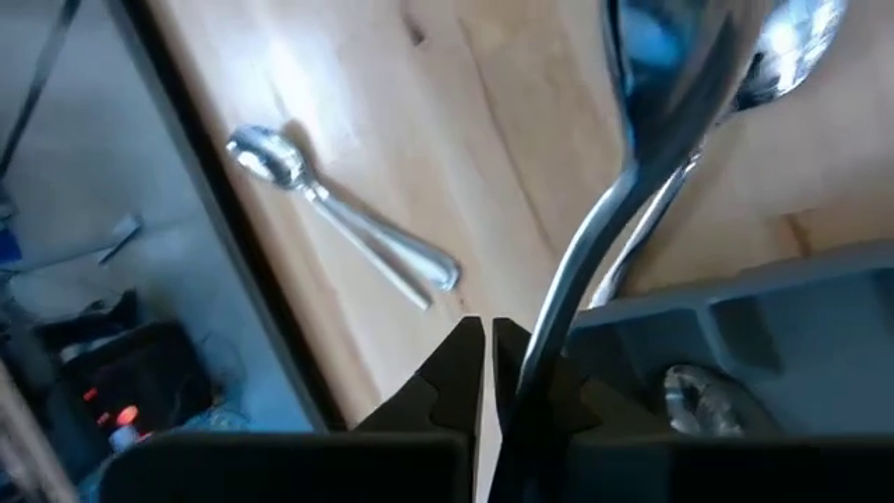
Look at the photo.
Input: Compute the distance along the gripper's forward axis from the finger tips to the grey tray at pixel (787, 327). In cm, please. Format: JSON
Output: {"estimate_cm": 6}
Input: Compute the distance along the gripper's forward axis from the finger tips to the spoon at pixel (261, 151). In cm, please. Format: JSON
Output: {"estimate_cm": 21}
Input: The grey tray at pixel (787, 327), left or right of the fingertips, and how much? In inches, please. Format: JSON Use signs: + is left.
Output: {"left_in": -5}
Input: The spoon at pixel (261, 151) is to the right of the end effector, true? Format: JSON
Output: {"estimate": false}
